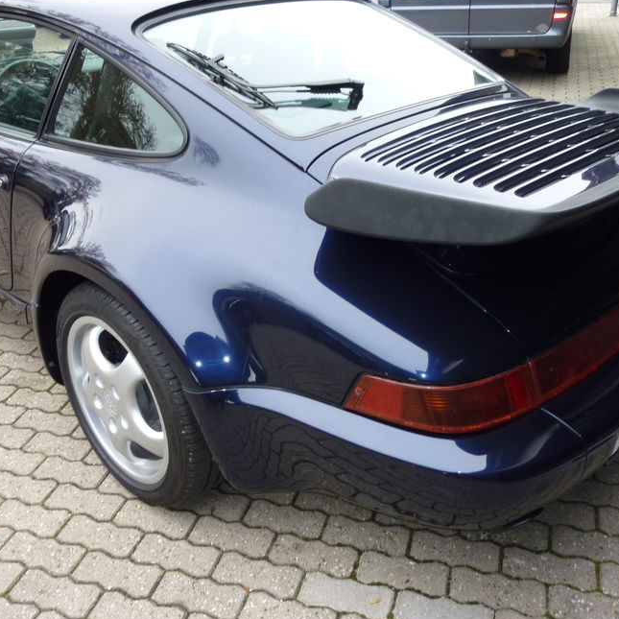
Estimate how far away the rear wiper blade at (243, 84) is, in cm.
185.4
